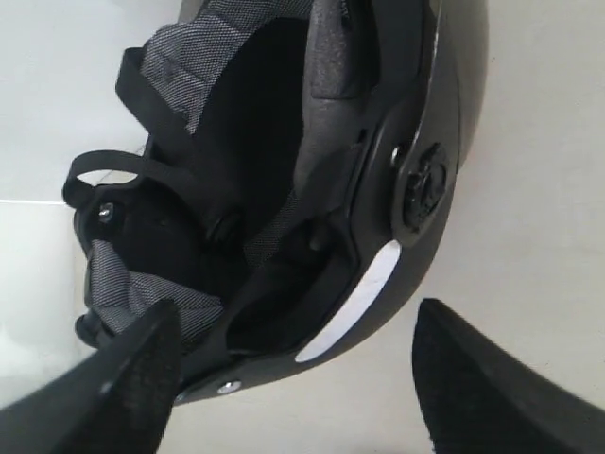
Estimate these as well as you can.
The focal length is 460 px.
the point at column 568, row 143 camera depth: 0.244 meters
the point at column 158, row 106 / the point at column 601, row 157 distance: 0.249 meters
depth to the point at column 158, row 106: 0.294 meters
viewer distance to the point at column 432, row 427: 0.104 meters
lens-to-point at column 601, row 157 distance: 0.233 meters
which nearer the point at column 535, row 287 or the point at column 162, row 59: the point at column 535, row 287
